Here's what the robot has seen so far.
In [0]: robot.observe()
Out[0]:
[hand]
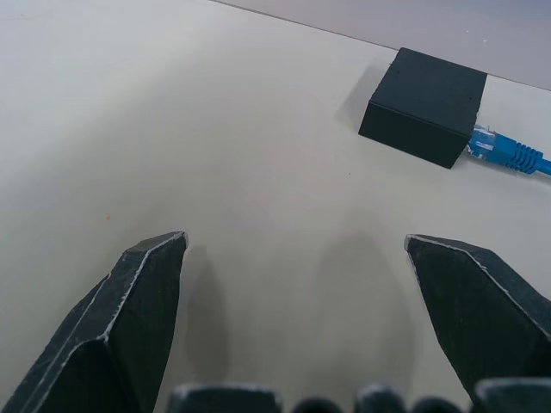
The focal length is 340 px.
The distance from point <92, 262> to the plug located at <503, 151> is 0.16 meters.
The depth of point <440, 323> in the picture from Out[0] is 0.08 meters.
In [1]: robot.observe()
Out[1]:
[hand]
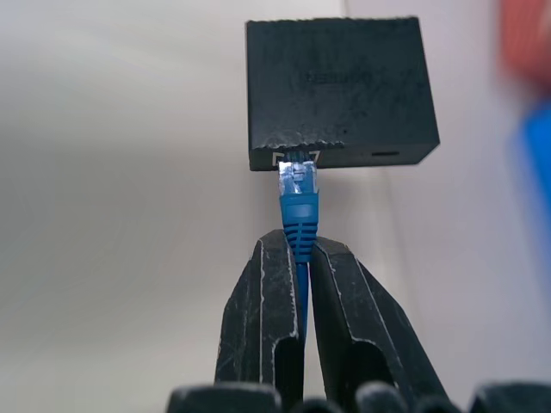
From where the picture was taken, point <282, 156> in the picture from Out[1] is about 0.10 meters away.
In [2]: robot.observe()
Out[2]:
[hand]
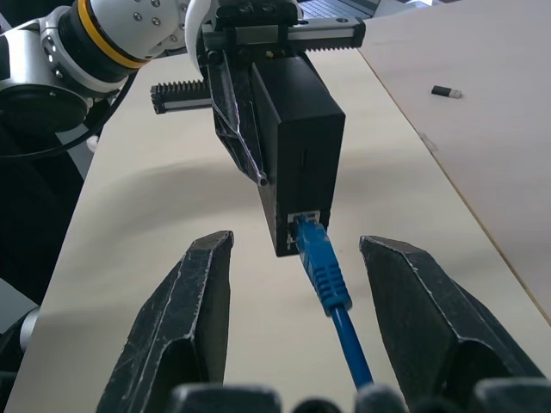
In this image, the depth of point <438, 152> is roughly 0.35 meters.
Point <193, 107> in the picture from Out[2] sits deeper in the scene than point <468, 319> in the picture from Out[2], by 0.12 meters.
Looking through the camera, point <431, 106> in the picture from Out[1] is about 0.10 meters away.
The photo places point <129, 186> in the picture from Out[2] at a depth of 0.37 meters.
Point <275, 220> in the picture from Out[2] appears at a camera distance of 0.12 meters.
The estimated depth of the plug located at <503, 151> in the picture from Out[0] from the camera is 0.14 meters.
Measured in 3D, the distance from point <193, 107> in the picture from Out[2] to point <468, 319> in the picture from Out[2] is 0.16 meters.
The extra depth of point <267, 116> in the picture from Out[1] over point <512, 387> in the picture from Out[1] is 0.05 meters.
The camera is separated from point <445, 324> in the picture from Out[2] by 0.06 meters.
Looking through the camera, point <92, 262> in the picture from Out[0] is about 0.10 meters away.
